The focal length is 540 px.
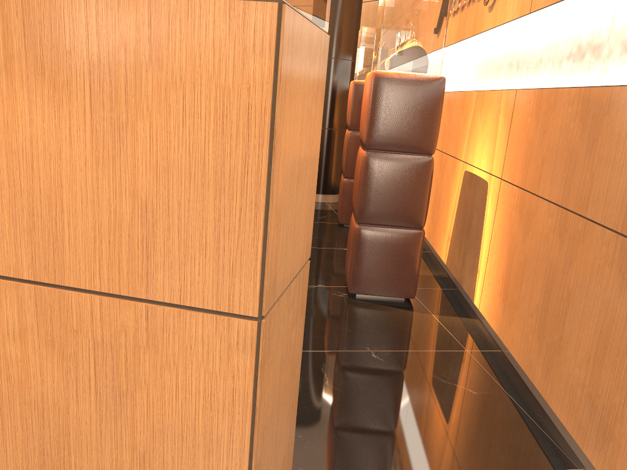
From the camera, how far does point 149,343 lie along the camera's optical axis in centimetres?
99

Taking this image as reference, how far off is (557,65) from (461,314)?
169cm

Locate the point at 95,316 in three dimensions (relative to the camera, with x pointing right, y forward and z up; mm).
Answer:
(-403, 1003, -151)

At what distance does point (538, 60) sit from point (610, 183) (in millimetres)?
1065

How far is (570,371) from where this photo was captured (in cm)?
220

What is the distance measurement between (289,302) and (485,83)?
3.08 m

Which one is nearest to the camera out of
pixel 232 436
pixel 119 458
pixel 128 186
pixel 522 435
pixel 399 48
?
pixel 128 186

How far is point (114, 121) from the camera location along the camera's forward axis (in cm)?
91

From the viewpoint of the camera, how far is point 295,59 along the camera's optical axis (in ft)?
3.02

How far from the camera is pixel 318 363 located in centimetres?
276

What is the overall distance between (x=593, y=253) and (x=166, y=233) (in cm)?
177

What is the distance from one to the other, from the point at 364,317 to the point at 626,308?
68.5 inches

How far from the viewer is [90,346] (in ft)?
3.35

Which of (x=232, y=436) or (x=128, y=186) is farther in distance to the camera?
(x=232, y=436)

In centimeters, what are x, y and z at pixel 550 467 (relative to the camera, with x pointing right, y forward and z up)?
(92, 210, -90)

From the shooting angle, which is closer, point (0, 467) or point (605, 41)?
point (0, 467)

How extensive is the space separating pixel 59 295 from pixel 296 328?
0.51m

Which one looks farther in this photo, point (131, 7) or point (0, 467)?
point (0, 467)

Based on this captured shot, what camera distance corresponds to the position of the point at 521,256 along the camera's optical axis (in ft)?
9.20

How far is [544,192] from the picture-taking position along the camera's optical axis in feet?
8.51

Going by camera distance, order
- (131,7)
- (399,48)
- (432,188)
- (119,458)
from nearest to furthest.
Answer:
(131,7)
(119,458)
(399,48)
(432,188)

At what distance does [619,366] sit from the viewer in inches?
73.4

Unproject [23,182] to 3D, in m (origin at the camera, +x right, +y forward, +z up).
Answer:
(-0.52, 0.97, 0.09)
